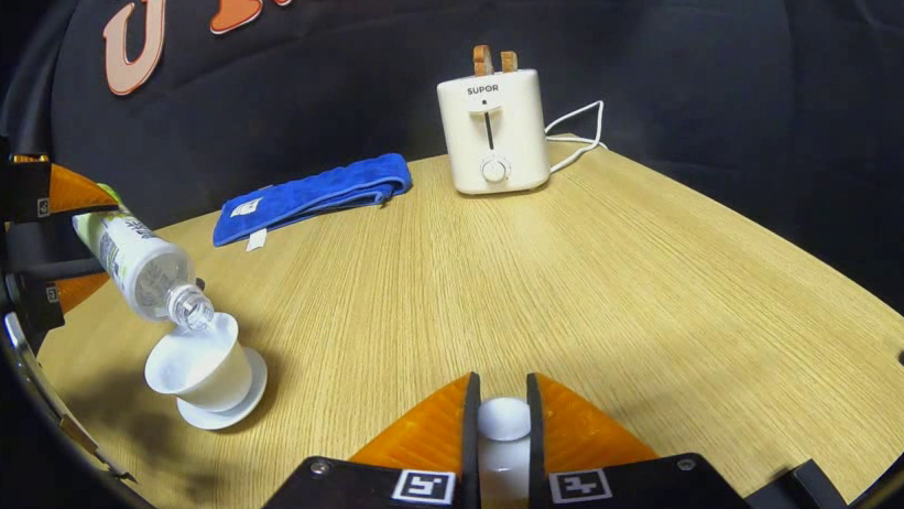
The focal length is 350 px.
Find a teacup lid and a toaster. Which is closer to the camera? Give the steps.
Teacup lid: pixel (502, 422), depth: about 11.0 cm
Toaster: pixel (496, 130), depth: about 40.9 cm
Compare the depths: 11.0 < 40.9
Closer to the camera: teacup lid
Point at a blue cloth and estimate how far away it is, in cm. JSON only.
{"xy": [309, 195], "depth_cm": 49.8}
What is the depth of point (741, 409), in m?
0.121
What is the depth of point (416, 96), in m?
0.604
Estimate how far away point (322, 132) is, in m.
0.595
